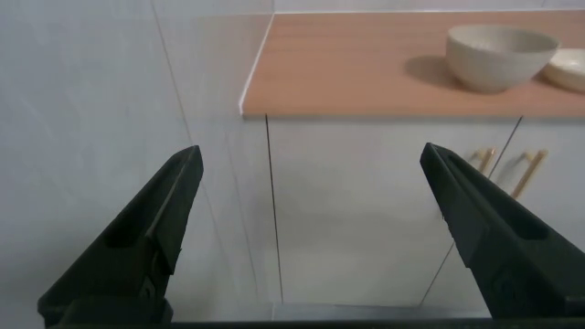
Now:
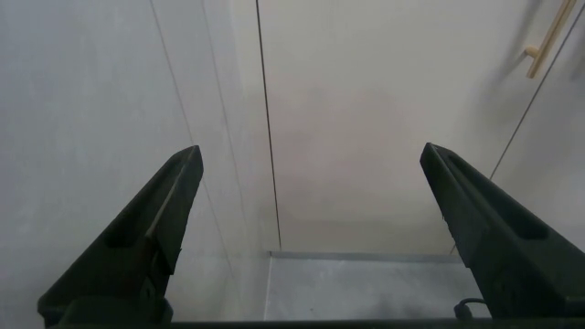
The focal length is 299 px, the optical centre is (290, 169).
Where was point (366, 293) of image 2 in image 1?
out of view
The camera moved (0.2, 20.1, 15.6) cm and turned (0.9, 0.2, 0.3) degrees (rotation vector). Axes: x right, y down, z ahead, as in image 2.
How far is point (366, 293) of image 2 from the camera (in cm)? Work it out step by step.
Match in image 1: out of view, so can't triangulate
Depth by eye ~ 74.8 cm
